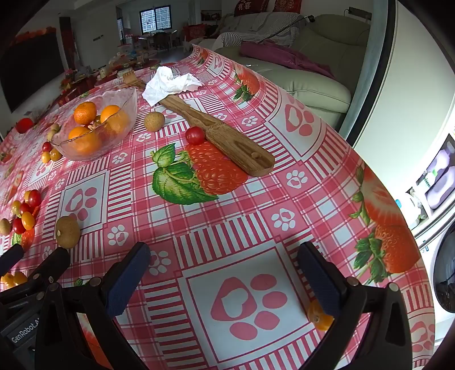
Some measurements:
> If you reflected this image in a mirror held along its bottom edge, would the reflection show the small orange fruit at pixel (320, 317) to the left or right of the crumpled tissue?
Right.
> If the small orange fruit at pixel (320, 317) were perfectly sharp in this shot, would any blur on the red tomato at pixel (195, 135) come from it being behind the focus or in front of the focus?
Behind the focus.
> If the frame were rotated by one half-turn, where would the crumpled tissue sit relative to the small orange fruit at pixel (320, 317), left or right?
Right.
